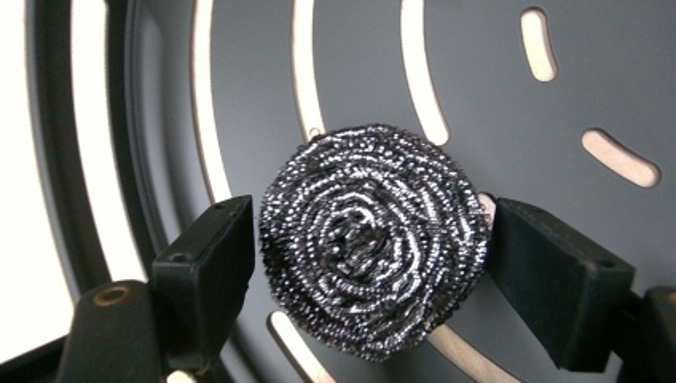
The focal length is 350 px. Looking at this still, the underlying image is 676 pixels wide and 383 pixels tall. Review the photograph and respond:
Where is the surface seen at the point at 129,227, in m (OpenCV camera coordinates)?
(-0.081, 0.014, 0.134)

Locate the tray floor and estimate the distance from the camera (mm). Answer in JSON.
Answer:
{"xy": [510, 96], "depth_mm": 117}

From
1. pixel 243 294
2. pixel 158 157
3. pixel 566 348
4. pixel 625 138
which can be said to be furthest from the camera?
pixel 158 157

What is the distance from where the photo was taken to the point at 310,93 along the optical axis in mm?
127

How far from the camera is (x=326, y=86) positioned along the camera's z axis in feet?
0.416

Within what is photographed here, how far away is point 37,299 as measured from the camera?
13.9 cm

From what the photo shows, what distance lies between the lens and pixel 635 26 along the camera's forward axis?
0.112 metres

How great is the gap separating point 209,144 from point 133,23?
60 mm

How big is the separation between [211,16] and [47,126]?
0.231ft

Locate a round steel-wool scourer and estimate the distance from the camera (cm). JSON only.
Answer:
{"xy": [370, 240], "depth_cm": 7.0}

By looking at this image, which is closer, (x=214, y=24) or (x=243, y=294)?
(x=243, y=294)

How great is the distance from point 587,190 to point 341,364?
10.0 centimetres

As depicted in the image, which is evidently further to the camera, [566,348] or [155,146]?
[155,146]

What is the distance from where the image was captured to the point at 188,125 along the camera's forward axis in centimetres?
13.3

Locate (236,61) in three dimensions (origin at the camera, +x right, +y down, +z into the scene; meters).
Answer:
(-0.038, -0.050, 0.132)

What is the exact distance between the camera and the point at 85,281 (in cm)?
9.6

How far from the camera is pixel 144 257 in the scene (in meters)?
0.132

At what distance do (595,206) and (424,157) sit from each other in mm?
72

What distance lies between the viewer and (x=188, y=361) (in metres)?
0.068
